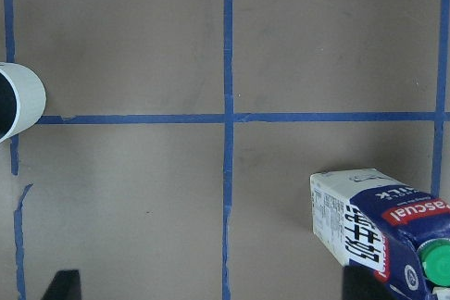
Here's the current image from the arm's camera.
If we only count the gripper's forward direction, how far is the cup at (1, 95) from the fingertips?
A. 25.3 in
B. 13.2 in
Answer:
B.
Should the TCP slide left or right to align with the cup at (1, 95)?
A. left
B. right
Answer:
A.
Hand frame: the cup at (1, 95)'s up/down offset from the tool axis?
A. down 2.0 in
B. up 2.0 in
Answer:
B.
